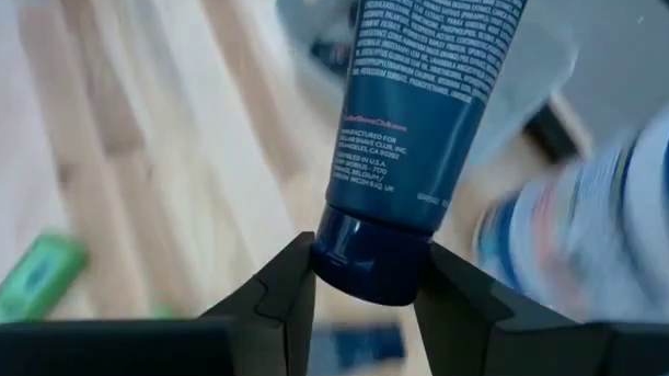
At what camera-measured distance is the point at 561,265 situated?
0.571 ft

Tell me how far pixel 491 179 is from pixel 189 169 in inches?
10.61

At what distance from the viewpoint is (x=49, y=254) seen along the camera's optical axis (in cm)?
27.1

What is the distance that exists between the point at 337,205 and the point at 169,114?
0.30 m

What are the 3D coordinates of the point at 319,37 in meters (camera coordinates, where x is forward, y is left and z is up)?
(0.322, 0.014, 0.137)

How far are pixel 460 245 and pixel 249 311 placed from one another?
26.9cm

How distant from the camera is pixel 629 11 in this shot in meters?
0.37

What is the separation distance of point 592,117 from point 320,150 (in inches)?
10.16

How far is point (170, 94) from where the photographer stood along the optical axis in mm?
337

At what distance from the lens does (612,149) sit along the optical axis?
158 mm

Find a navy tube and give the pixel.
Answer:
[424, 132]

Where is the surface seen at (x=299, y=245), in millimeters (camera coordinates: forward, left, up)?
(93, 9, -15)

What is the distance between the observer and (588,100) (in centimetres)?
33.9

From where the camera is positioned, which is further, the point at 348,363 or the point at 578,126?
the point at 578,126

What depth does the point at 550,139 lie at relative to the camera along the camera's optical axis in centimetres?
31.2

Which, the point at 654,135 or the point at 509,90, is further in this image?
the point at 509,90

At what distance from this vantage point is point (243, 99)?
1.102 ft
